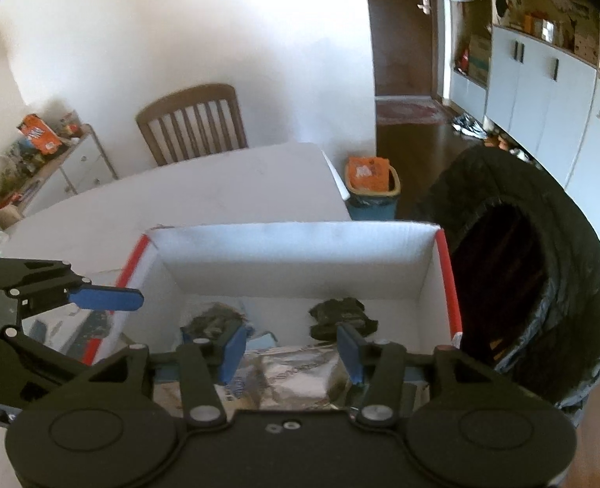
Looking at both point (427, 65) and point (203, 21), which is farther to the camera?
point (427, 65)

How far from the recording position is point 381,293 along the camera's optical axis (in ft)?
0.952

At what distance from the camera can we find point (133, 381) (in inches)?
2.38

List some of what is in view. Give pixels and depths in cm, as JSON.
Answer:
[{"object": "large black bin bag", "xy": [534, 268], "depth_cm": 32.8}, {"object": "small bin", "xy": [371, 181], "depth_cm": 121.8}, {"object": "wooden chair", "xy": [193, 122], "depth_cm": 113.5}, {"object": "silver snack bag", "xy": [295, 369], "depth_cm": 19.0}]

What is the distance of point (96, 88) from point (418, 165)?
1.925 metres

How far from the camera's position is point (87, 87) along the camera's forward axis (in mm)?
910

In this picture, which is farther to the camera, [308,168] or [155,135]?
[155,135]

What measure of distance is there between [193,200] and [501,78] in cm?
227.5

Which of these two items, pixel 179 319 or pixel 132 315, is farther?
pixel 179 319

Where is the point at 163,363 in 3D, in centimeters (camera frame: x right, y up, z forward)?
(-4.2, -3.6, 7.7)

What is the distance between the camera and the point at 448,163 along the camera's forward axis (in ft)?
5.884

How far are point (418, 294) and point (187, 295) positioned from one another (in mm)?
269

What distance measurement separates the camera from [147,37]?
32.69 inches

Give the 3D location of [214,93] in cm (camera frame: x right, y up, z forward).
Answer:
(-32.9, 59.5, 100.6)

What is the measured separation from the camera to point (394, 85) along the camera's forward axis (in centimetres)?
250.4

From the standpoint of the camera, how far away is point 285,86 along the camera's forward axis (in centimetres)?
107.5

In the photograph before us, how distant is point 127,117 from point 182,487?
4.703 feet

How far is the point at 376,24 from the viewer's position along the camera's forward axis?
6.732ft
